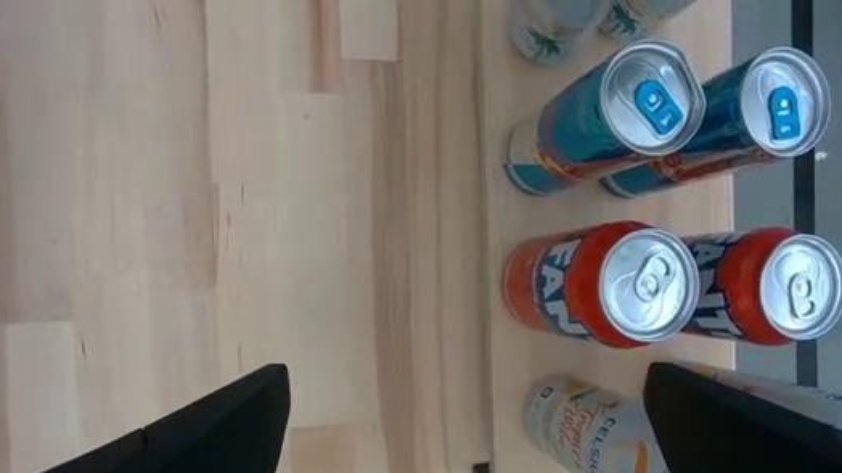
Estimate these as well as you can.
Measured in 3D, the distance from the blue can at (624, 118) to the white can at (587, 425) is 162 millimeters.
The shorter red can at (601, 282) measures 58 millimeters across.
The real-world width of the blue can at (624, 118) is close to 47 millimeters.
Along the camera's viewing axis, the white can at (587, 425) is 289 millimeters out.
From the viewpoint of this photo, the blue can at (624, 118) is 233 millimeters away.
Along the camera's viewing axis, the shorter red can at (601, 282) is 245 millimeters out.
